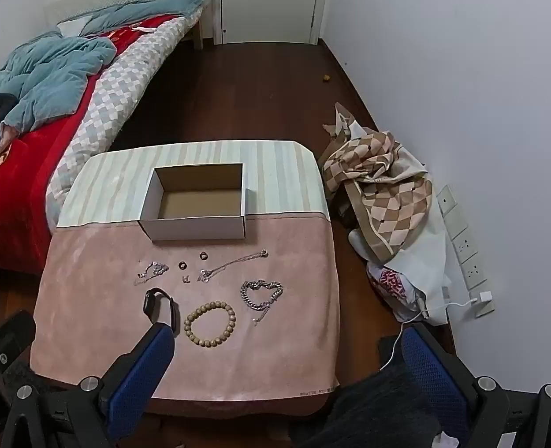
- the point at 503,146 depth beyond the point at 147,308: 137mm
- the point at 356,364 depth beyond the point at 251,412: 424mm
- the point at 215,95 depth beyond the point at 459,57: 912mm
- the point at 324,296 depth (from camera): 434mm
- distance the point at 215,95 to the point at 324,296: 1486mm
- distance between the point at 147,308 and the point at 459,57: 1064mm
